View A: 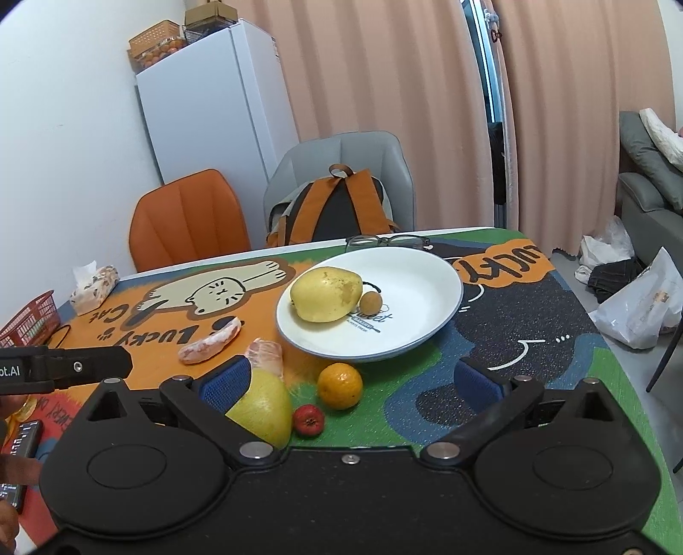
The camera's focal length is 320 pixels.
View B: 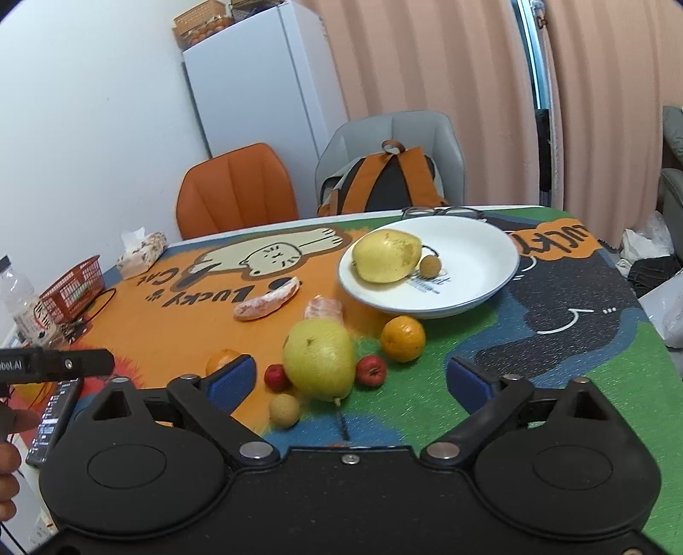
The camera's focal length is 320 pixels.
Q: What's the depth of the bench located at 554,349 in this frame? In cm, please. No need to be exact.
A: 24
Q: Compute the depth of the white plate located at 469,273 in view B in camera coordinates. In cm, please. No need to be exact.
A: 36
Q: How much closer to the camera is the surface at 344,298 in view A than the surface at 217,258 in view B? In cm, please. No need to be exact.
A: 25
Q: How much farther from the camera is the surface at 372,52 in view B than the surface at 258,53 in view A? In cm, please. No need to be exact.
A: 28
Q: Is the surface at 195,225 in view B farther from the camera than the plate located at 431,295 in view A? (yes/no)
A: Yes
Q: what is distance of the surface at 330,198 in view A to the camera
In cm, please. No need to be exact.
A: 83
